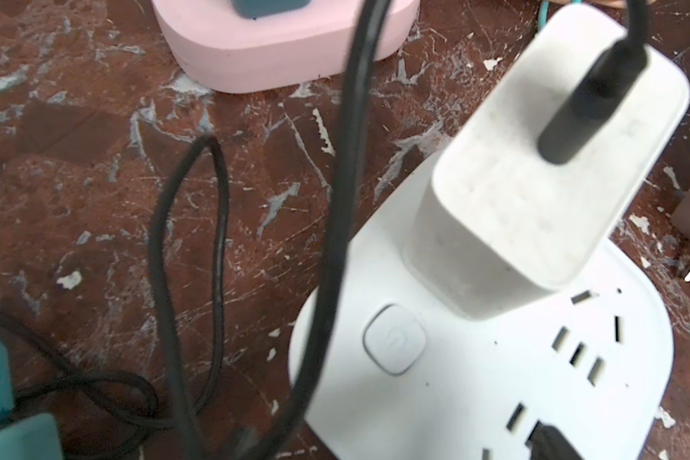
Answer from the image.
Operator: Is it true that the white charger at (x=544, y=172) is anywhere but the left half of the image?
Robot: Yes
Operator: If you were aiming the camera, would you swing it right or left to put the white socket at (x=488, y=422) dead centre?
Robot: Right
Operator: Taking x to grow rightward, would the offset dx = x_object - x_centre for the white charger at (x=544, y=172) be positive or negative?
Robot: Positive
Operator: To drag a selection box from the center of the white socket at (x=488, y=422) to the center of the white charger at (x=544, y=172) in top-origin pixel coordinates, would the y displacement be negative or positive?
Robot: Negative
